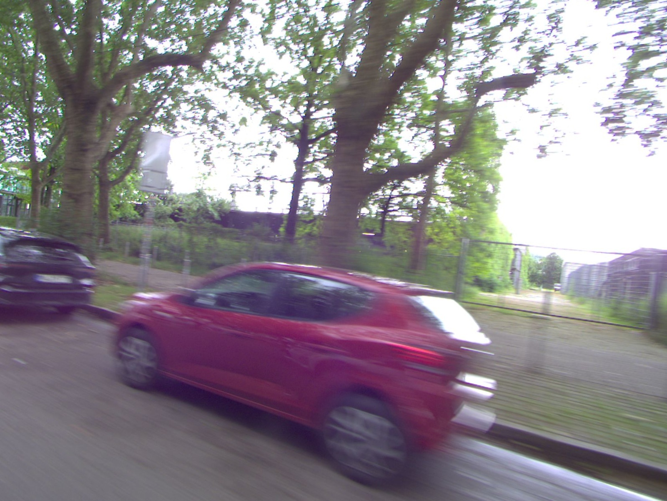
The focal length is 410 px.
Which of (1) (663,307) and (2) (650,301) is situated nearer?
(2) (650,301)

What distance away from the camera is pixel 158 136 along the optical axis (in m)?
8.51

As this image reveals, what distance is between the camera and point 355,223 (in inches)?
276

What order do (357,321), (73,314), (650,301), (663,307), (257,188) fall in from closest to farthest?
1. (357,321)
2. (73,314)
3. (650,301)
4. (663,307)
5. (257,188)

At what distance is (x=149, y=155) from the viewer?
8.41m

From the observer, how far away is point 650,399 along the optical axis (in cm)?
622

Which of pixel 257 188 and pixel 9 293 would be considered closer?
pixel 9 293

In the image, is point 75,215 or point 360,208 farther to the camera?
point 75,215

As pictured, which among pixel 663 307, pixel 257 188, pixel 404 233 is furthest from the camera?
pixel 257 188

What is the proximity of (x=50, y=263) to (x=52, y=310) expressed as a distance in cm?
161

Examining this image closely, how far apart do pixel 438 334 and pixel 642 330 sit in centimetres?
1526

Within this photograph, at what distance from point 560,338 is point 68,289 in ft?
37.3

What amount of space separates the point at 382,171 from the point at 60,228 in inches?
348

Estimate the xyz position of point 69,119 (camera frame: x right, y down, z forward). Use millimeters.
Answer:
(-7014, -3342, 10635)

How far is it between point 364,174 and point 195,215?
37335 millimetres

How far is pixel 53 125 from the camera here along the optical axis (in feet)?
110

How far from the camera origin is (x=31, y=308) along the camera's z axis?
20.9ft

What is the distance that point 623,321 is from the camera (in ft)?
55.4

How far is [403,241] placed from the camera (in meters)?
27.5

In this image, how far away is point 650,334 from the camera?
13219mm

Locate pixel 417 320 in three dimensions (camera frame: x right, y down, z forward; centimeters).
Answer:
(63, 50, 312)

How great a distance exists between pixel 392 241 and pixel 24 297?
2333 centimetres

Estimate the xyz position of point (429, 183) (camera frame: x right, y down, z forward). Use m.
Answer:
(3.24, -2.19, 14.23)
